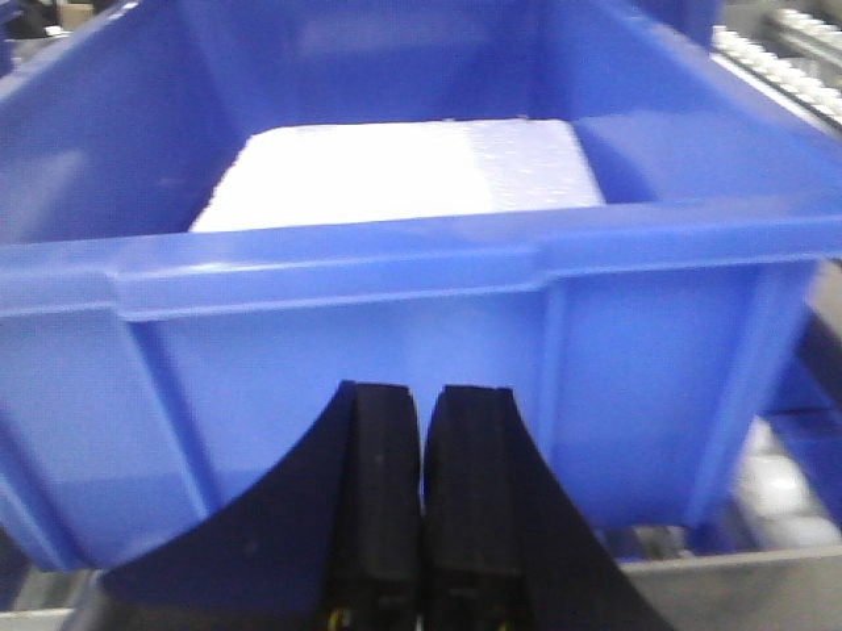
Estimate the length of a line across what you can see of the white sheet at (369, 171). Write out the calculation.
Actual span ≈ 24.3 cm
Edges: (218, 181), (584, 157)
Span in pixels = √((584 − 218)² + (181 − 157)²) = 367 px
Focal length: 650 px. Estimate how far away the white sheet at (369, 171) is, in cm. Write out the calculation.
Distance from the camera = focal length × actual span / span in pixels = 650 × 24.3 / 367 = 43.0 cm
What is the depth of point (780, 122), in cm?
23.3
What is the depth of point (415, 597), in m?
0.077
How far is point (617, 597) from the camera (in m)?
0.070
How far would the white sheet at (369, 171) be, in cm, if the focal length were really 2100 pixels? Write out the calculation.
Distance from the camera = focal length × actual span / span in pixels = 2100 × 24.3 / 367 = 139.0 cm
